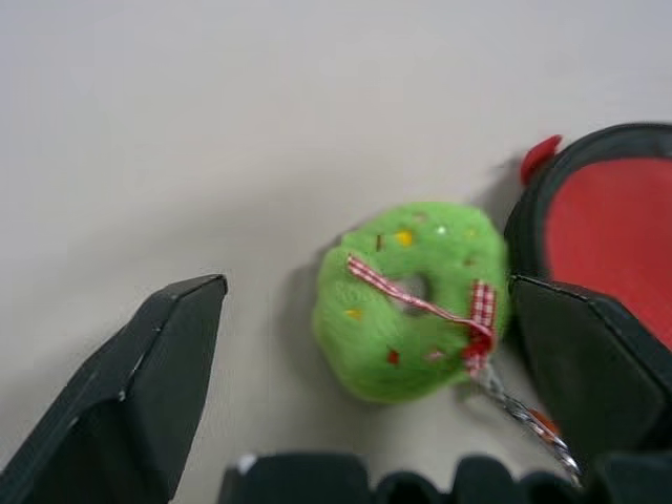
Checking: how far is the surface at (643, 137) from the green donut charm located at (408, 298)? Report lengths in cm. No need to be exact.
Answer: 13 centimetres.
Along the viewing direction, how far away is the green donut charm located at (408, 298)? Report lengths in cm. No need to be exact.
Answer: 12 centimetres.
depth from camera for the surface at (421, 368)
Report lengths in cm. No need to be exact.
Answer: 11 centimetres.
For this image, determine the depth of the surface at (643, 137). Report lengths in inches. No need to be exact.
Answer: 6 inches.
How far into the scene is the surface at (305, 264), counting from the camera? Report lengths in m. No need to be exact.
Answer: 0.14 metres.
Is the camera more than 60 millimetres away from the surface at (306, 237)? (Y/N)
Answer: Y.
